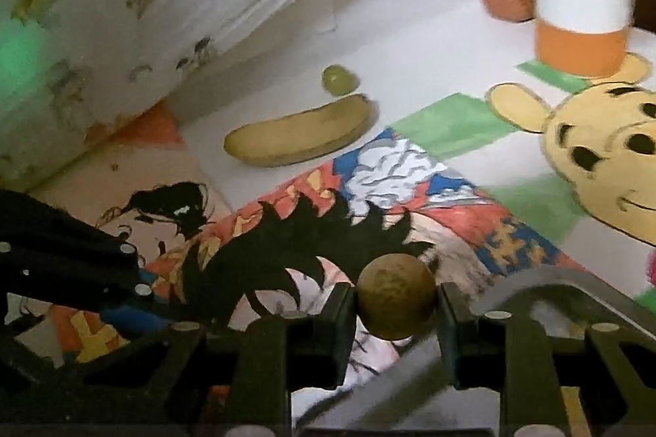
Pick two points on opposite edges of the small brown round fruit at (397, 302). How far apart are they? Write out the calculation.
Actual size: about 2.6 cm
Edges: (393, 253), (400, 339)
Size in pixels = sqrt((400 - 393)^2 + (339 - 253)^2) = 86 px
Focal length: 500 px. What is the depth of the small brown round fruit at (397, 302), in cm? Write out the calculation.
Distance = focal length * actual size / size in pixels = 500 * 2.6 / 86 = 15.1 cm
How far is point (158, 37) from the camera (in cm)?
32.5
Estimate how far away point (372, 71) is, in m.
0.412
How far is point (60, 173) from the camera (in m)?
0.345
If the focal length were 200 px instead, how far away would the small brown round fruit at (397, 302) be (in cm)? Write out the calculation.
Distance = focal length * actual size / size in pixels = 200 * 2.6 / 86 = 6.0 cm
